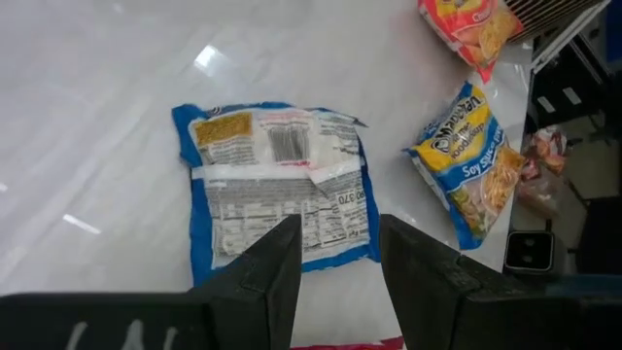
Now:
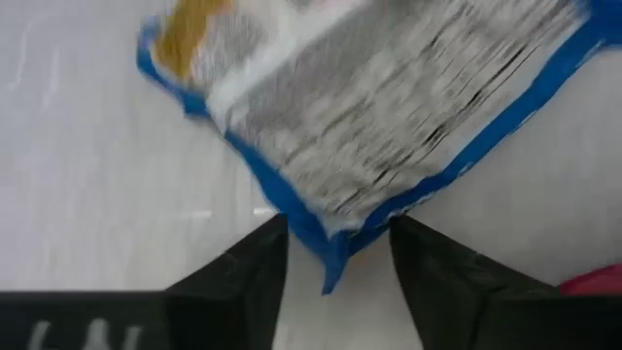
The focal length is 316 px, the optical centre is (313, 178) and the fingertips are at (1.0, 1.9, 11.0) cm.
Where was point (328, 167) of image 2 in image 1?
[241, 234]
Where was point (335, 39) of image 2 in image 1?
[281, 183]
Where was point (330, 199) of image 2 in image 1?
[230, 249]
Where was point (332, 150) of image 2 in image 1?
[246, 227]
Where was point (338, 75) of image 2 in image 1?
[271, 198]
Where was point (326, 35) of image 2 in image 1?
[277, 179]
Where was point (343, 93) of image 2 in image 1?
[267, 207]
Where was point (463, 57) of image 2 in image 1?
[321, 226]
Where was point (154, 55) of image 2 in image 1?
[193, 123]
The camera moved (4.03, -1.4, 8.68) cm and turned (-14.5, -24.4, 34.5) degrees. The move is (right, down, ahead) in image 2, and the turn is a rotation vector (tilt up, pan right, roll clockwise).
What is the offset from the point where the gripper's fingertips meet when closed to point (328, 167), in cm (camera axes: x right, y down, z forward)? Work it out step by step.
Same point in image 1: (241, 234)
Lens distortion: small
Corrected for the turn = (241, 234) rotated by (14.5, 24.4, -34.5) degrees = (391, 148)
Shift in x = 391 - 328 = 63 px
Pixels from centre = 391 - 313 = 78 px
Depth = (focal length · move right - pixels from centre · move ahead) / shift = (316 · 4.03 - 78 · 8.68) / 63 = (1273.48 - 677.04) / 63 = 596.44 / 63 = 9.5 cm
Right of the camera = (x - centre x) · depth / focal length = (328 - 313) · 9.5 / 316 = 0.5 cm
Down from the camera = (y - centre y) · depth / focal length = (167 - 178) · 9.5 / 316 = -0.3 cm
From the fingertips = (right, down, depth) - fingertips = (0.5, -0.3, 9.5) - (1.0, 1.9, 11.0) = (-0.5, -2.2, -1.5) cm
Between the fingers? no
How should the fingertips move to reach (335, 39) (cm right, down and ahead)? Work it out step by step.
Same point in image 1: (281, 183)
Lens distortion: small
Corrected for the turn = (281, 183) rotated by (14.5, 24.4, -34.5) degrees = (396, 80)
Shift in x = 396 - 335 = 61 px
Pixels from centre = 396 - 313 = 83 px
Depth = (focal length · move right - pixels from centre · move ahead) / shift = (316 · 4.03 - 83 · 8.68) / 61 = (1273.48 - 720.44) / 61 = 553.04 / 61 = 9.1 cm
Right of the camera = (x - centre x) · depth / focal length = (335 - 313) · 9.1 / 316 = 0.6 cm
Down from the camera = (y - centre y) · depth / focal length = (39 - 178) · 9.1 / 316 = -4.0 cm
From the fingertips = (right, down, depth) - fingertips = (0.6, -4.0, 9.1) - (1.0, 1.9, 11.0) = (-0.4, -5.9, -1.9) cm
Between the fingers? no
